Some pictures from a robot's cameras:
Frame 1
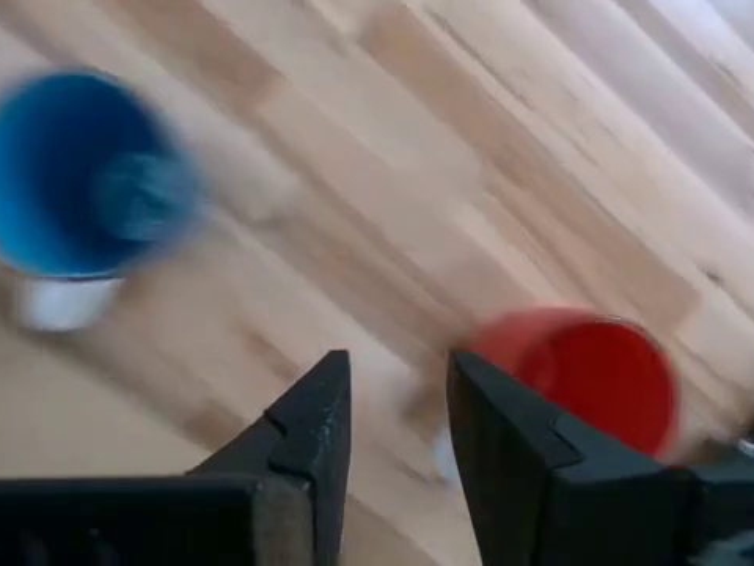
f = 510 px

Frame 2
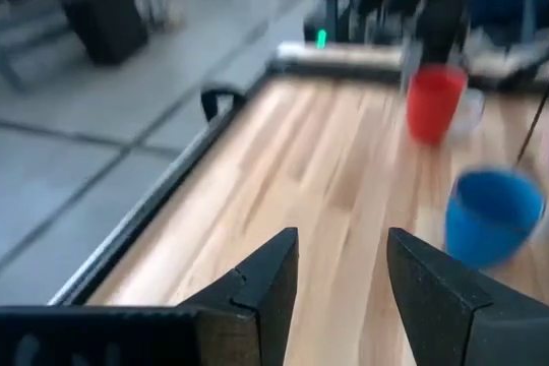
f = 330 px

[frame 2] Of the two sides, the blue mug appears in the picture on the right.
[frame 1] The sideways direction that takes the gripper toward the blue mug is left.
